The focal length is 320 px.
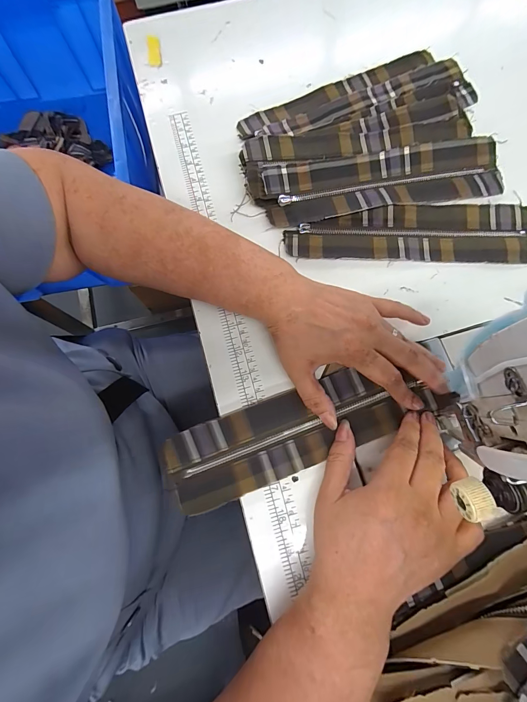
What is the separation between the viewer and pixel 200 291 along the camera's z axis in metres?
0.288

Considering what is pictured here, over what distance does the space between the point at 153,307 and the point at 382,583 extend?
93.7 cm

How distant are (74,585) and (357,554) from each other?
0.190m

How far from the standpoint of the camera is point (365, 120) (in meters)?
0.359

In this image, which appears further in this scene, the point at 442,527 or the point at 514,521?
the point at 514,521

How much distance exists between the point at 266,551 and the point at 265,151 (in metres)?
0.389

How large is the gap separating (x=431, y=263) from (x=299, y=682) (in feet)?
1.188

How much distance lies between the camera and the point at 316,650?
207mm

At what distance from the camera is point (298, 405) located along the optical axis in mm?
292

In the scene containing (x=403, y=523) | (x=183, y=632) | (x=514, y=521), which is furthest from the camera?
(x=183, y=632)

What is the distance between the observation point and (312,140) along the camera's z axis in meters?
0.349

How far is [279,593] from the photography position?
258 mm

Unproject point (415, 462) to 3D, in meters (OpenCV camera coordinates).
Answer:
(0.118, 0.087, 0.248)

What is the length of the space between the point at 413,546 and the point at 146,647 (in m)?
0.390

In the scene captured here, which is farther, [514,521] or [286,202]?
[286,202]

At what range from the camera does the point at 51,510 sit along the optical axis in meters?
0.210

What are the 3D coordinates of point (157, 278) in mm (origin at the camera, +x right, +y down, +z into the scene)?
(-96, -66, 289)

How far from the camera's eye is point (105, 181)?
10.82 inches

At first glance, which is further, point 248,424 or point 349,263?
point 349,263

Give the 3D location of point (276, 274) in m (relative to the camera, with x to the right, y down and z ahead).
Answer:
(0.012, -0.066, 0.276)

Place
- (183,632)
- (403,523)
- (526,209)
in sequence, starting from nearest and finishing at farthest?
(403,523) < (526,209) < (183,632)

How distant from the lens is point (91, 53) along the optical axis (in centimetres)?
64.0

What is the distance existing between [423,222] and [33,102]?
34.14 inches
